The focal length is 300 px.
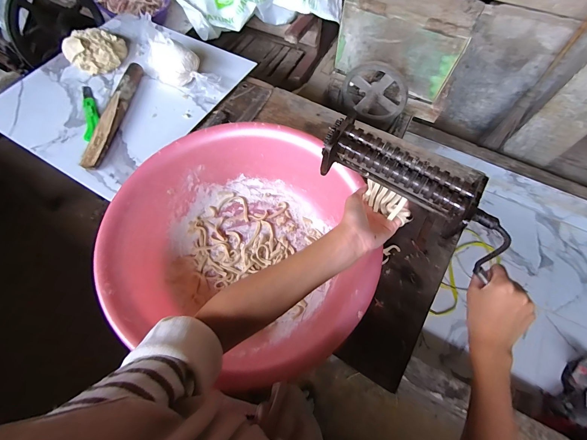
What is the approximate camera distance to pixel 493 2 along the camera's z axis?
133.3cm

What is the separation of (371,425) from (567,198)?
4.378 ft

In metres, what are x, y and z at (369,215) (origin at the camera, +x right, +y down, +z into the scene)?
(0.107, -0.007, 0.418)

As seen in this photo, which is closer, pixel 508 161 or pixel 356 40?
pixel 356 40

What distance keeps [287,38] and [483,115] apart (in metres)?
1.226

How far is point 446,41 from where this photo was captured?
786 millimetres

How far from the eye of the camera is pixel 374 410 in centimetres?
117.9

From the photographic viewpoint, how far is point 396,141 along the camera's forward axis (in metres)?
0.671

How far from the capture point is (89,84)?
74.4 cm

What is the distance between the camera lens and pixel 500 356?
0.358 meters

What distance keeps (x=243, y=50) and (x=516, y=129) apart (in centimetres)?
141.8

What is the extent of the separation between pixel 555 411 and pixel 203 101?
5.295 feet

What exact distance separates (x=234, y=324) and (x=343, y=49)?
36.41 inches

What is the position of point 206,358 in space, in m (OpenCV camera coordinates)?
(-0.085, 0.135, 0.289)

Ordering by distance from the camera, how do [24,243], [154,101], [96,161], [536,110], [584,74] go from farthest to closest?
[24,243]
[536,110]
[584,74]
[154,101]
[96,161]

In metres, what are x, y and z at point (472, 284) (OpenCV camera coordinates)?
(0.247, 0.090, 0.408)

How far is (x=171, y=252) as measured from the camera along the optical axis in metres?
0.544

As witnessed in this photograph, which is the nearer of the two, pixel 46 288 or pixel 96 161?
pixel 96 161

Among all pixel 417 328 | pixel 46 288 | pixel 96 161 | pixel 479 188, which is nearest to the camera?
pixel 479 188

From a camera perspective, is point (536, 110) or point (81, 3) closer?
point (81, 3)

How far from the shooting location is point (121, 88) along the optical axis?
69.1cm

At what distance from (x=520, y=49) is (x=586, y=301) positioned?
1.175 meters

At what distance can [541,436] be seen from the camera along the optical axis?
3.120 ft
